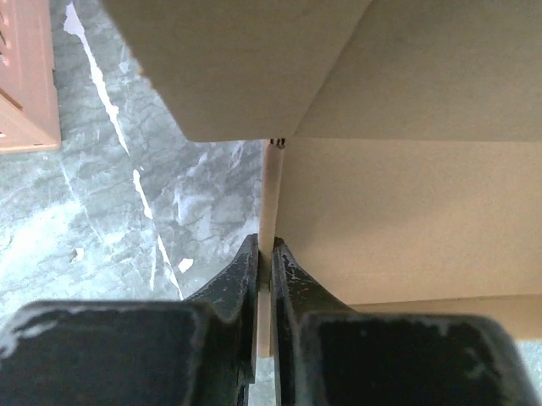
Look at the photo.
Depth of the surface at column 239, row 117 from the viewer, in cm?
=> 8
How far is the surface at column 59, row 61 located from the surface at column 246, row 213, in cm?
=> 14
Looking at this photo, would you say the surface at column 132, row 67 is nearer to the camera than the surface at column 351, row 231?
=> No.
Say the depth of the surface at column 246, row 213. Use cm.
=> 21
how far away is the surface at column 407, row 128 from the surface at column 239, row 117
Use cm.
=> 5
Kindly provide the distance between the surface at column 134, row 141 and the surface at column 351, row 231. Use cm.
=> 14
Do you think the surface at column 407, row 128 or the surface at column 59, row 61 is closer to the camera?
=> surface at column 407, row 128
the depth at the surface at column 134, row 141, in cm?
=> 20
